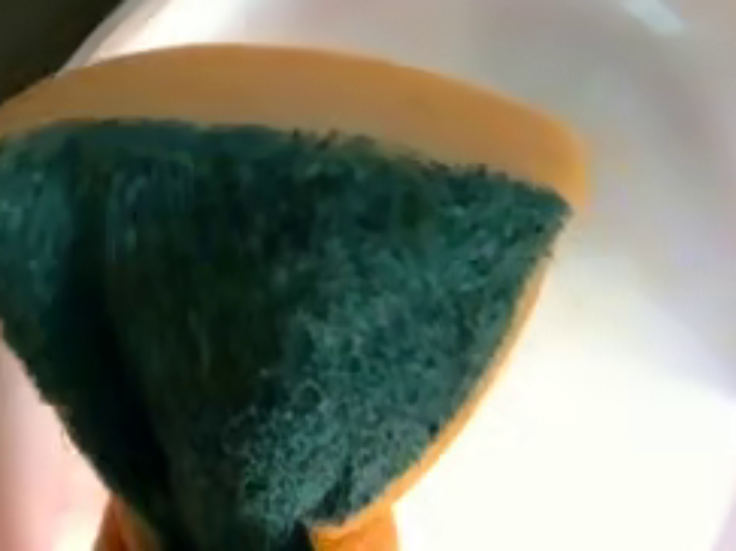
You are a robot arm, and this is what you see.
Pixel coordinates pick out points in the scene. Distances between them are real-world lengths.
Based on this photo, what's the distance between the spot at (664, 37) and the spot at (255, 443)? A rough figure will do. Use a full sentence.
The 3D distance between the spot at (664, 37) and the spot at (255, 443) comes to 12cm.
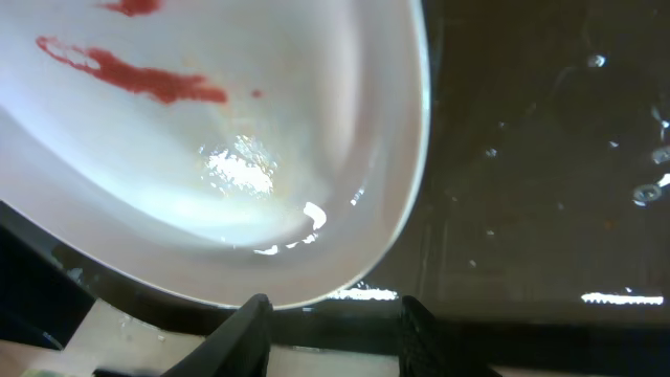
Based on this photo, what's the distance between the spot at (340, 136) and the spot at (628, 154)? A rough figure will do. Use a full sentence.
The 3D distance between the spot at (340, 136) and the spot at (628, 154) comes to 7cm.
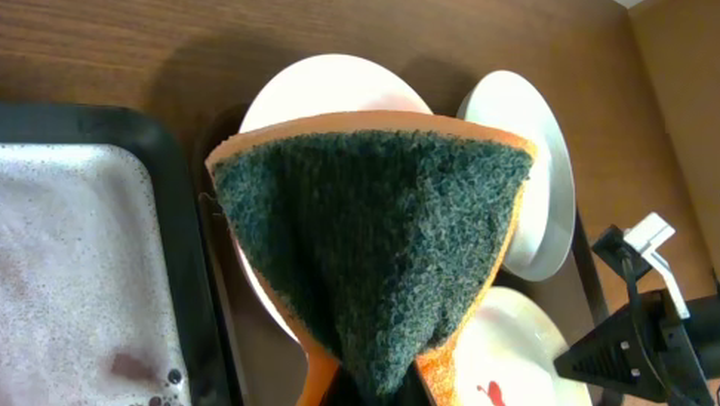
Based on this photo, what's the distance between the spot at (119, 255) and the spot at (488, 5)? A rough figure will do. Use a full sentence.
The 3D distance between the spot at (119, 255) and the spot at (488, 5) comes to 47cm.
